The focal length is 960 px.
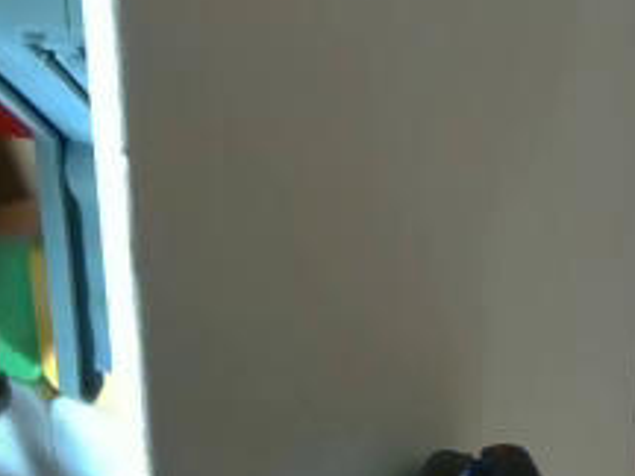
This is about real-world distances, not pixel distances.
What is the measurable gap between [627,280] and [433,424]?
0.178 ft

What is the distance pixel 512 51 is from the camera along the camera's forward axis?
0.334 ft

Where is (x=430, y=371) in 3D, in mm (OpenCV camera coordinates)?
(12, 14, 99)

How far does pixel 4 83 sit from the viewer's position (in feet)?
0.363

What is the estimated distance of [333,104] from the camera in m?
0.081

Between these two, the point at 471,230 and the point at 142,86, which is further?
the point at 471,230

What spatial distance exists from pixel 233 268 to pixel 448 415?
3.8 centimetres

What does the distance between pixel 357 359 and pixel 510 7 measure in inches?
1.62

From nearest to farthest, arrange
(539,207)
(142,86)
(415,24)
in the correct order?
(142,86), (415,24), (539,207)

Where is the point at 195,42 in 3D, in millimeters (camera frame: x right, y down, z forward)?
(-8, -14, 70)

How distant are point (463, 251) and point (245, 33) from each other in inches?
1.49

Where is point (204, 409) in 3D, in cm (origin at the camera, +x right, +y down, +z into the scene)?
(-0.8, 1.3, 7.7)

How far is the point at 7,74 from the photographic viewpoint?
0.360 feet

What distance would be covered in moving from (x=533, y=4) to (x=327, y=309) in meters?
0.044

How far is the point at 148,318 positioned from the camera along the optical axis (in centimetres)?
7.2

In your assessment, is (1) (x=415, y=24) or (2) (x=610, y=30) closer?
(1) (x=415, y=24)

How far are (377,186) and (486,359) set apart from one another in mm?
31

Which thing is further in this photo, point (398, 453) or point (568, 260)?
point (568, 260)

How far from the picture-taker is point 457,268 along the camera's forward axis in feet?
0.327

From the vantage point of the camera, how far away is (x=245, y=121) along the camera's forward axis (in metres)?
0.075

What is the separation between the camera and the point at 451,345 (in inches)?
3.98

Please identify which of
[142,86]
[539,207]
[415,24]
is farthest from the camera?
[539,207]

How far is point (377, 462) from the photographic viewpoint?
9.4 centimetres
